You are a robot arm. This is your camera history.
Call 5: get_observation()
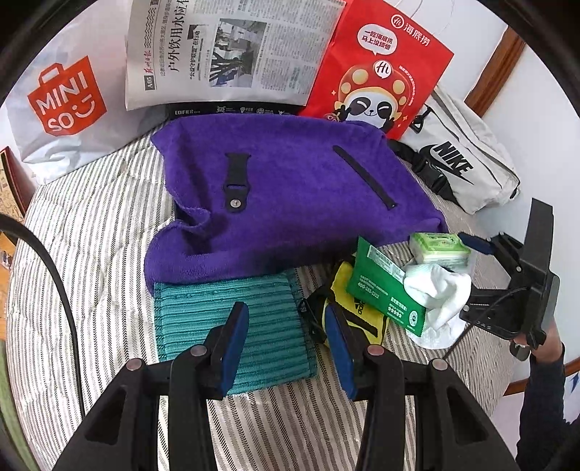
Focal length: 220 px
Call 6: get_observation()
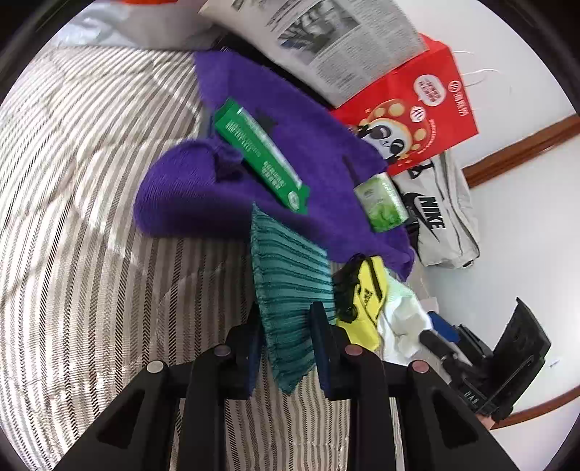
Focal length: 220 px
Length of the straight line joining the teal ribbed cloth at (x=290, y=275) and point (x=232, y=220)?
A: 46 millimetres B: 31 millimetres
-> A
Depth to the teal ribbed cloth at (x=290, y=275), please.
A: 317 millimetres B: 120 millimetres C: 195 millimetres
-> B
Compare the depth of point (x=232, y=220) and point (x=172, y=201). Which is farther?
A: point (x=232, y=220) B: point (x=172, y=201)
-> A
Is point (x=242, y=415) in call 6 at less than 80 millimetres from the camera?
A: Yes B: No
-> B
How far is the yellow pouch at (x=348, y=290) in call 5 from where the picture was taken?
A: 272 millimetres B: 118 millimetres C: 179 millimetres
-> C
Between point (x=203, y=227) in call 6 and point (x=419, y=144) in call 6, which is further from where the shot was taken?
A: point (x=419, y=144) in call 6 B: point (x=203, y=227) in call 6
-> A
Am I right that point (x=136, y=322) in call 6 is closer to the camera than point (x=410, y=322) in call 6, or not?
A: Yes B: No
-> A
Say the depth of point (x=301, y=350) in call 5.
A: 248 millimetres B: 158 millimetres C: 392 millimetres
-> B
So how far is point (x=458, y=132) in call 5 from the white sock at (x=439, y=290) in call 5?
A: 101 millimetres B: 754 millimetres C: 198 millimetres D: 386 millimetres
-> D
